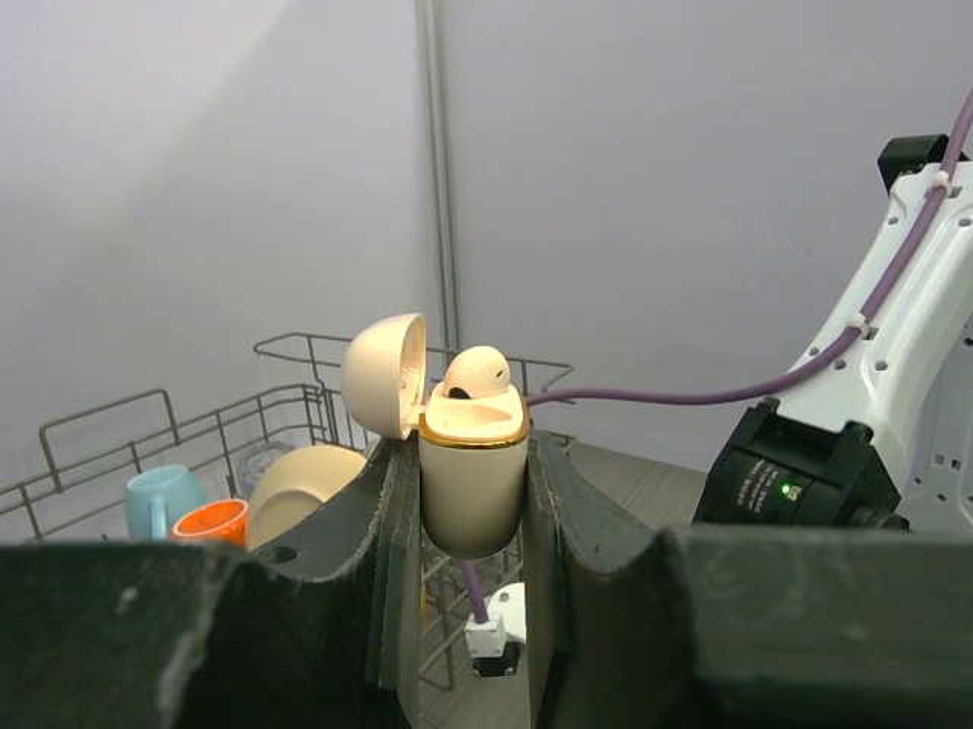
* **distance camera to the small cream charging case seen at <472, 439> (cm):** 11
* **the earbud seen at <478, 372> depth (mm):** 131
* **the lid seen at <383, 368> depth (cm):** 12
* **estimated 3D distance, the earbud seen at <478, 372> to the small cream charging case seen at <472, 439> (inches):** 1
